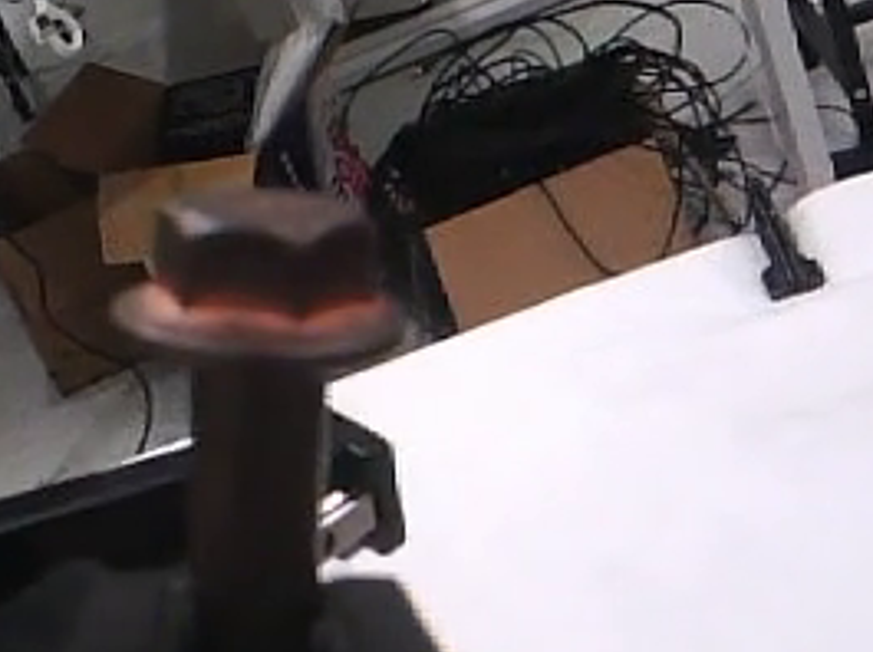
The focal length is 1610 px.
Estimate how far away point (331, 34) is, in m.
1.875
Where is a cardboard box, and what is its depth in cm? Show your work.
Position in the image: (594, 222)
Edge pixels: (443, 278), (675, 191)
Size in pixels = sqrt((675 - 443)**2 + (278 - 191)**2) = 248 px
Physical size ~ 29.7 cm
Depth = focal length * physical size / size in pixels = 1610 * 29.7 / 248 = 192.8 cm
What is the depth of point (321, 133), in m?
2.085
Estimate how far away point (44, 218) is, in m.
2.353
